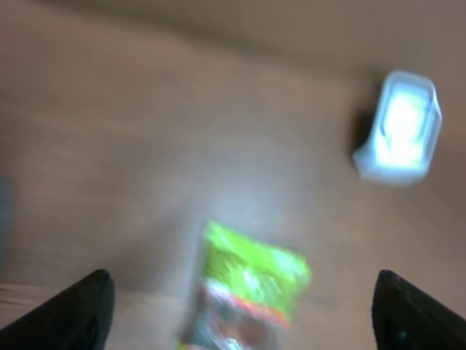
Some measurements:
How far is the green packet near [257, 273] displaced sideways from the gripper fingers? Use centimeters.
right: 2.8
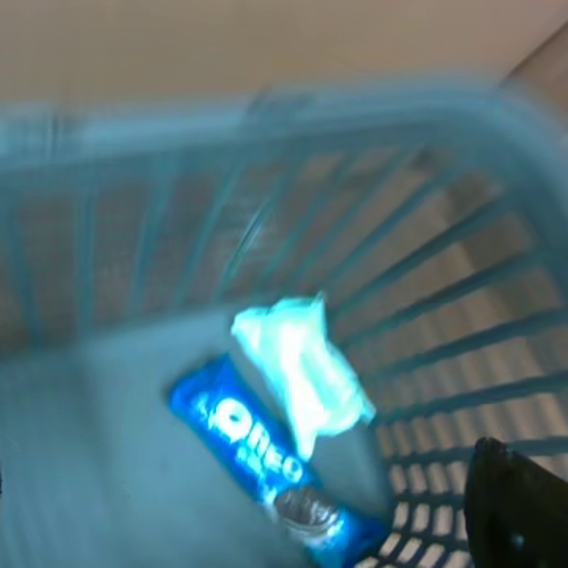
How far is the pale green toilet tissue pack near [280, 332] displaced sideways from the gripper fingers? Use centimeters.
right: 4.7
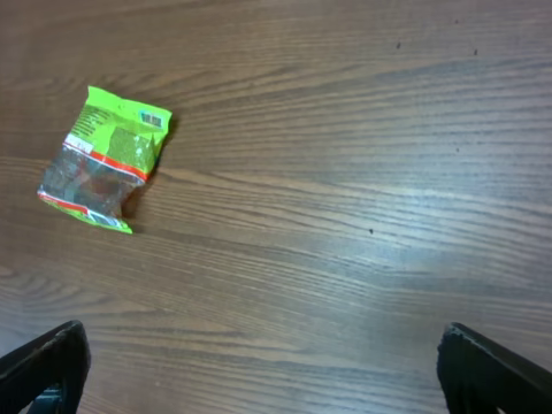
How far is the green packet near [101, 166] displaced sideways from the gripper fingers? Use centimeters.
left: 19.2
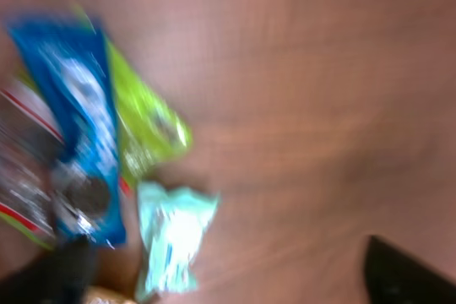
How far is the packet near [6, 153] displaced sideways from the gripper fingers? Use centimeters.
left: 17.5
